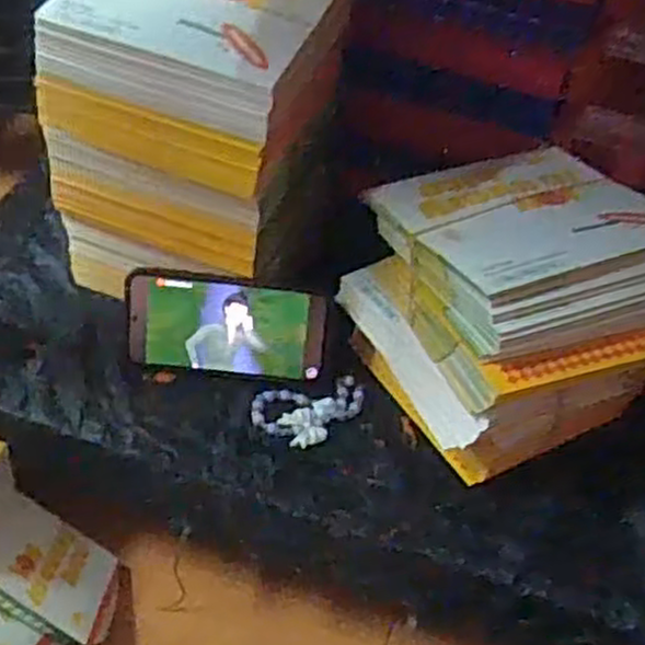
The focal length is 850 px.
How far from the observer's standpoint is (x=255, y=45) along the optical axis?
57.5cm

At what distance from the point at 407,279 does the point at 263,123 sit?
14.8 cm

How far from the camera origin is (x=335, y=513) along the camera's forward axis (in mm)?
595

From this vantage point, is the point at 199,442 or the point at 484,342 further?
the point at 199,442

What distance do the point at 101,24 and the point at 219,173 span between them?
12.2 centimetres

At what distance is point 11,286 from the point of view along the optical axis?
2.395 ft

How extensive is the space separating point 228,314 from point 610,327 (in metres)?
0.283

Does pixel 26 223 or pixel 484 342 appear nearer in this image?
pixel 484 342

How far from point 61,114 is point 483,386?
0.357m

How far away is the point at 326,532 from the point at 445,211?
0.243 metres

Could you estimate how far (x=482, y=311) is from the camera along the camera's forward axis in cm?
53.1

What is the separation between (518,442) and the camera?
60.8 centimetres

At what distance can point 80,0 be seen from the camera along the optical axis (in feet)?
1.953

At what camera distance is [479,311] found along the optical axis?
0.534 meters

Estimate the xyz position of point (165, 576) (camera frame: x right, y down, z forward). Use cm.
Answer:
(-13.2, 21.4, 69.3)

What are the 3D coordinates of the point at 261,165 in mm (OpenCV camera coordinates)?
(-42, -105, 595)

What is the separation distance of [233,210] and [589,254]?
25.0cm

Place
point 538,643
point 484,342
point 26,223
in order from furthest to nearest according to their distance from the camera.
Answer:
1. point 26,223
2. point 538,643
3. point 484,342

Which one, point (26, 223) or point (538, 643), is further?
point (26, 223)

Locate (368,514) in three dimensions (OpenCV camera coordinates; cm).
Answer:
(3.3, 13.8, 59.5)

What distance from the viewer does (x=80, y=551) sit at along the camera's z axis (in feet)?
2.214

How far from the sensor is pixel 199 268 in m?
0.672

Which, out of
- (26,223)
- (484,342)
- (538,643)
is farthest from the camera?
(26,223)
